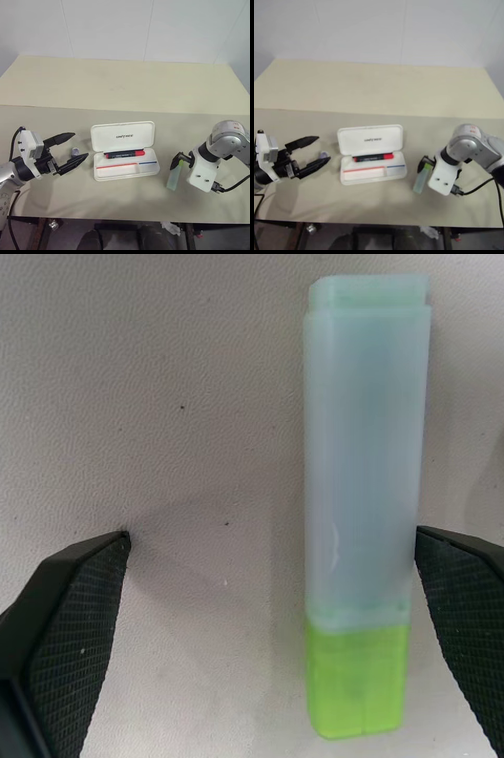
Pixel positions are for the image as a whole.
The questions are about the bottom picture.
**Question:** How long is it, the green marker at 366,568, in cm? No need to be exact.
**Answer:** Around 10 cm

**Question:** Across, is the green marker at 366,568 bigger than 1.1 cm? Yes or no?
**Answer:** Yes

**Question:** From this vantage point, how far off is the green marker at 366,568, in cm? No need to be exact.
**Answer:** Around 9 cm

